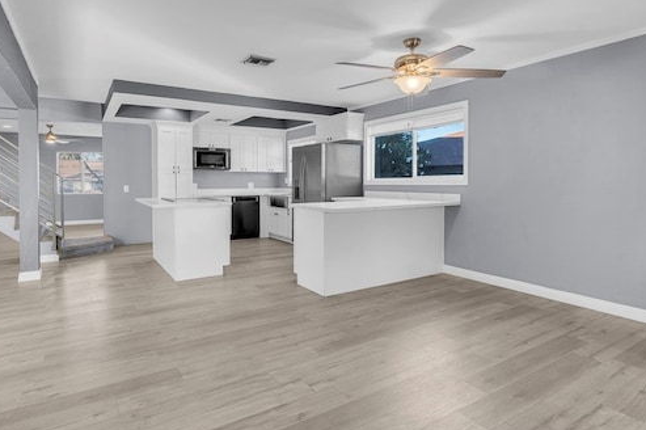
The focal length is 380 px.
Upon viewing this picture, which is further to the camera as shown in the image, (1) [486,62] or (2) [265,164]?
(2) [265,164]

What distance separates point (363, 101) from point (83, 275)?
4.45m

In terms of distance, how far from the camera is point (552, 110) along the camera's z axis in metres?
3.71

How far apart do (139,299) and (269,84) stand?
2857mm

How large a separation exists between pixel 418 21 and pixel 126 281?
4076 millimetres

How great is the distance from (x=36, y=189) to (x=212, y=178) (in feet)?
11.2

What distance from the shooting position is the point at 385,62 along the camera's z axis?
12.5 ft

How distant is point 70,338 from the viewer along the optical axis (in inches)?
112

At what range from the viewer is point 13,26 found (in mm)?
2861

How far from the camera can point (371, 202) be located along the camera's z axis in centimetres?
453

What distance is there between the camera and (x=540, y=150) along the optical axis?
3.83 metres

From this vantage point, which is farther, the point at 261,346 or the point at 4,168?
the point at 4,168

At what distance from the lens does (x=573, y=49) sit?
3476 millimetres

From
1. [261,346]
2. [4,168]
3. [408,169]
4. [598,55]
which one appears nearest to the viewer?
[261,346]

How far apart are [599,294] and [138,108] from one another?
263 inches

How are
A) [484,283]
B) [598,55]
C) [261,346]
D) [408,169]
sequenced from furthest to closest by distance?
[408,169]
[484,283]
[598,55]
[261,346]

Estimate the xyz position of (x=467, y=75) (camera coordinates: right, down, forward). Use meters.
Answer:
(1.18, -1.15, 3.05)

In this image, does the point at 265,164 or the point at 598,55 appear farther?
the point at 265,164

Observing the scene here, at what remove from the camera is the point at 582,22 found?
292cm

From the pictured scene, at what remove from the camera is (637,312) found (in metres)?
3.28

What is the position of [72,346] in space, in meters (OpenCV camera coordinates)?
(-1.77, 0.92, 2.71)

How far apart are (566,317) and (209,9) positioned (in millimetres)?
3809

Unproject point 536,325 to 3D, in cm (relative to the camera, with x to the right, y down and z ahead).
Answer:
(172, 88, 315)
